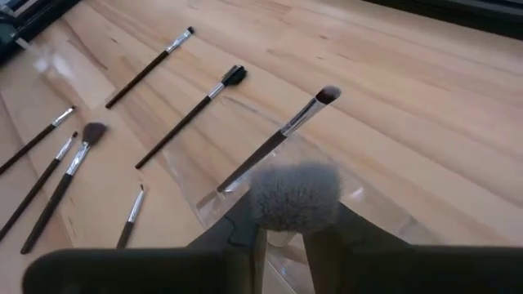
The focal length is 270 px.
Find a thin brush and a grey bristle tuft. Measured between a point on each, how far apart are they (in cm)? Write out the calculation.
Thin brush: pixel (189, 31), depth ≈ 35.0 cm
Grey bristle tuft: pixel (95, 129), depth ≈ 31.2 cm
Gap in the image plane ≈ 16.8 cm
Depth gap = 35.0 − 31.2 = 3.8 cm
Distance = √(gap in the image plane² + depth gap²) = √(16.8² + 3.8²) = 17.2 cm
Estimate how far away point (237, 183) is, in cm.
22.7
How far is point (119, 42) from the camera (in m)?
0.394
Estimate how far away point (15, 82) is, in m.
0.428
